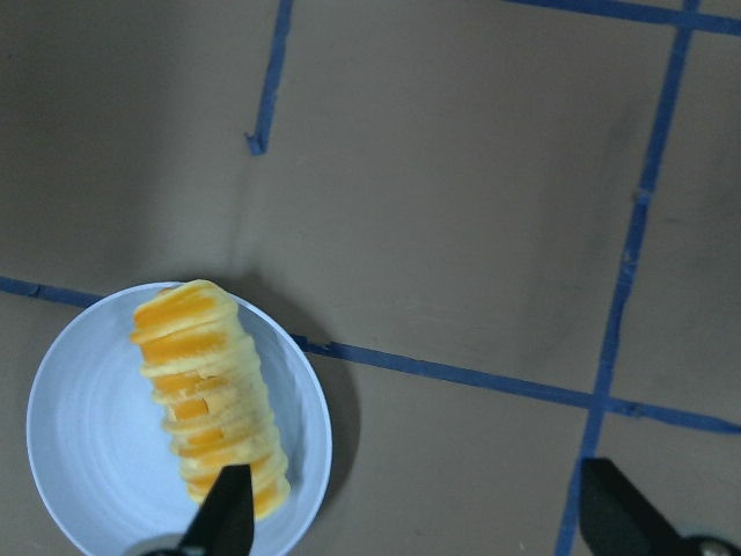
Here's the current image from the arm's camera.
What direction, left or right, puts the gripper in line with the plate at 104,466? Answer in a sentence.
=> The plate at 104,466 is positioned to the gripper's left.
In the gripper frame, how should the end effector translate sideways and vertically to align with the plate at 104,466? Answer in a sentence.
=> In the end effector's frame, pointing the fingers straight at the plate at 104,466 calls for a shift of 19.5 centimetres to the left and 8.8 centimetres down.
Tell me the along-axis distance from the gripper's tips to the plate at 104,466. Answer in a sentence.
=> The forward offset of the plate at 104,466 from the gripper's fingertips along the approach axis is 19.7 centimetres.
